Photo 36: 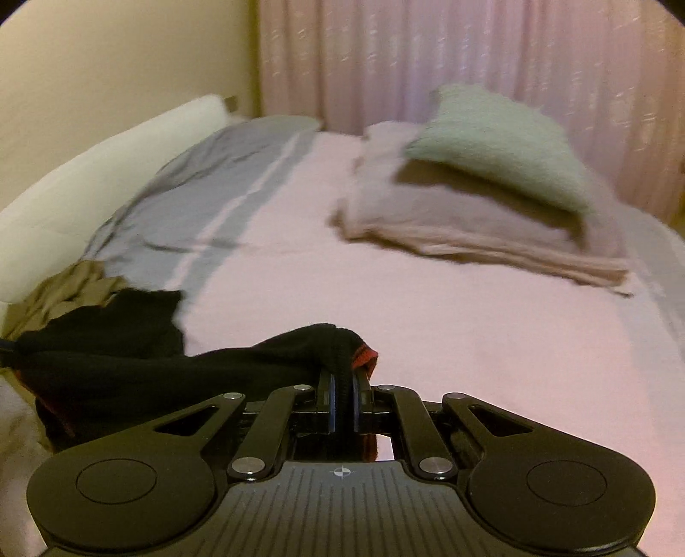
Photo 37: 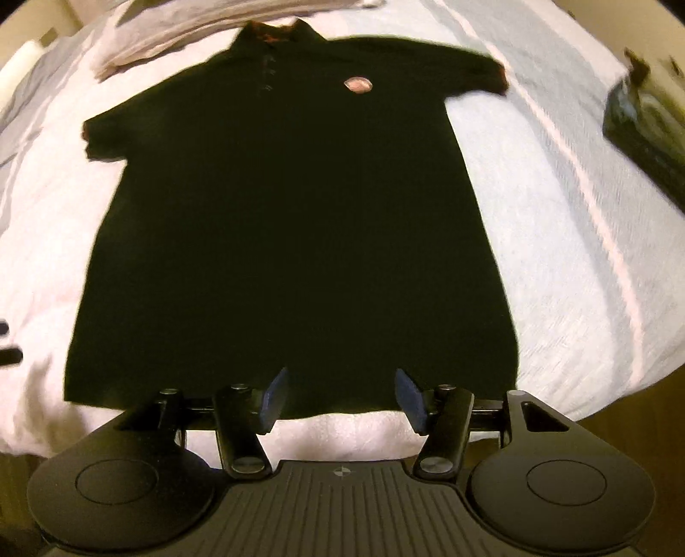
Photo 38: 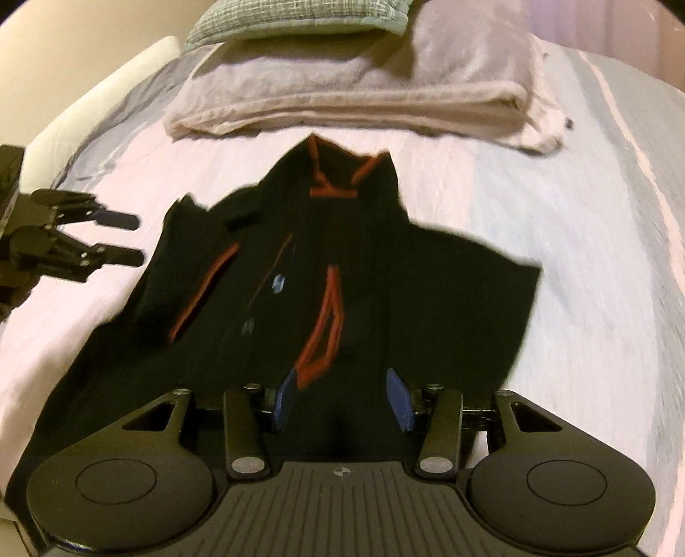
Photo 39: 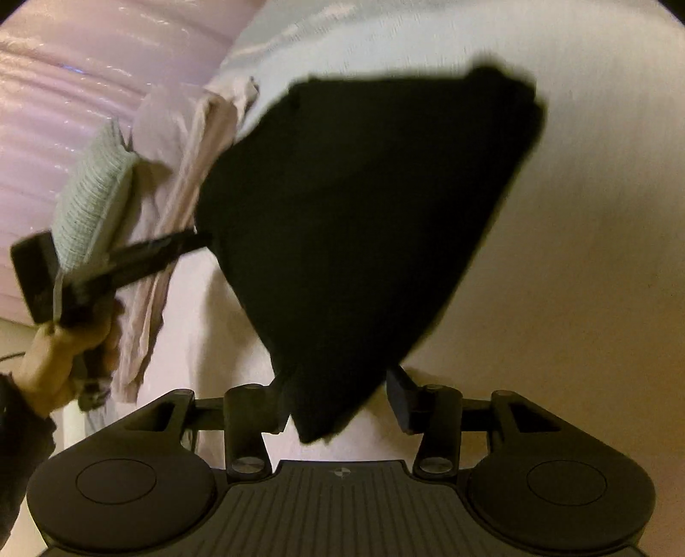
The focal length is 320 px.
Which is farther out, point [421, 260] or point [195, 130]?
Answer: point [195, 130]
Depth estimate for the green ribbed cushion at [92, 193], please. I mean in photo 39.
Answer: 464 mm
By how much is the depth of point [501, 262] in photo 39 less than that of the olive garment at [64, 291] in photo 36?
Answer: 349 mm
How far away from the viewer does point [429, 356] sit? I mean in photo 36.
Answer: 430 mm
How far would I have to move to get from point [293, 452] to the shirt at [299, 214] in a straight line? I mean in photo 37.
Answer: 210 mm
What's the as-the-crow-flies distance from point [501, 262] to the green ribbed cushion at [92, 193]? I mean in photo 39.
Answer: 652 mm
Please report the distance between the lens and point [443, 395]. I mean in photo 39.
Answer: 88 mm
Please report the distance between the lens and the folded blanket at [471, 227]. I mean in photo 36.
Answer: 560 mm
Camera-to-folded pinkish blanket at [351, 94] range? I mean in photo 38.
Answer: 407 mm
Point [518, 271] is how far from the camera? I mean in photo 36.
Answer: 560 mm
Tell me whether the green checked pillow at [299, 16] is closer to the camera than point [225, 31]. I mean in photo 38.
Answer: yes
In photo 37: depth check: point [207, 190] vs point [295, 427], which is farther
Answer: point [207, 190]
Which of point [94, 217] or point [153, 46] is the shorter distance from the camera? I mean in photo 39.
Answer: point [94, 217]
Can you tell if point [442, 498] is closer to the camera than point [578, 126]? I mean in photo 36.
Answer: yes
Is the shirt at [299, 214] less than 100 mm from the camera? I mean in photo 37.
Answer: no
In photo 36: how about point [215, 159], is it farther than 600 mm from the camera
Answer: yes
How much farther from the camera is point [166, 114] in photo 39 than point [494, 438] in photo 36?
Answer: 434 mm
